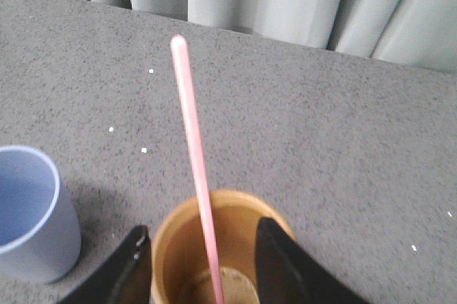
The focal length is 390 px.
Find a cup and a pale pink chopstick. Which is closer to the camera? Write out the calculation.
Cup: pixel (13, 218), depth ≈ 31.8 cm
Pale pink chopstick: pixel (179, 44), depth ≈ 18.0 cm
Compare the depths: 18.0 < 31.8
Answer: pale pink chopstick
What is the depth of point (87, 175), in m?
0.387
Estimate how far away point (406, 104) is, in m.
0.438
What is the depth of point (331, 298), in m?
0.072
